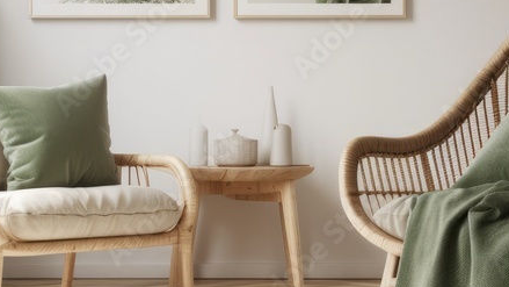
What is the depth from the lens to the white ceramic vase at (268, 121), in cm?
419.9
